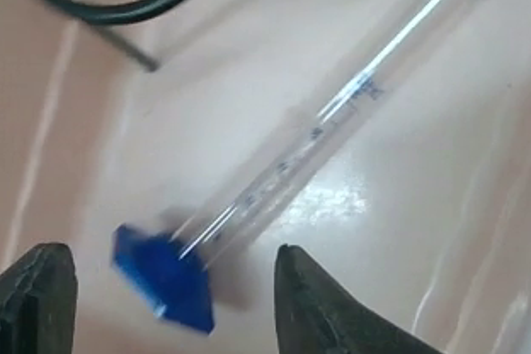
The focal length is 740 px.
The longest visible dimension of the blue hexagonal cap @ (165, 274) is 0.056 meters.
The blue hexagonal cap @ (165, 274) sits 0.291 meters from the camera.
